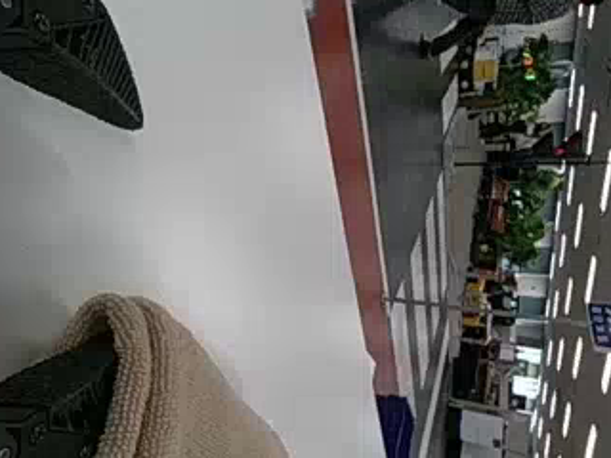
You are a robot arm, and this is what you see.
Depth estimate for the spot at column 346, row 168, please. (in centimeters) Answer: Approx. 295 cm.
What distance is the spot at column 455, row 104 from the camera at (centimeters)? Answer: Approx. 731 cm.
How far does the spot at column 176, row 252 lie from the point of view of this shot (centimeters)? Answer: Approx. 24 cm.
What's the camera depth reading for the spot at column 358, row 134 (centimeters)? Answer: Approx. 310 cm.
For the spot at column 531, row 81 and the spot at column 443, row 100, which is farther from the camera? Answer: The spot at column 531, row 81.
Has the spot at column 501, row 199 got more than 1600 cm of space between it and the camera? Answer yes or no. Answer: No.
